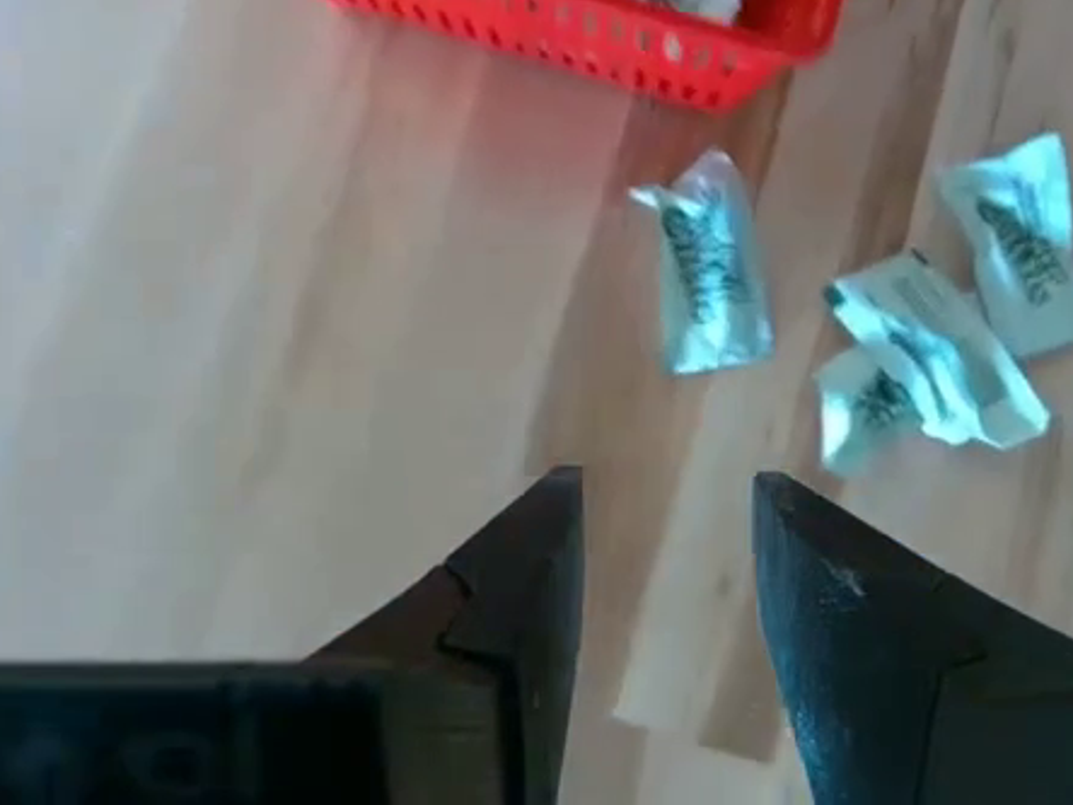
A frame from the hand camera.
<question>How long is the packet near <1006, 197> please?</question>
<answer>2.2 inches</answer>
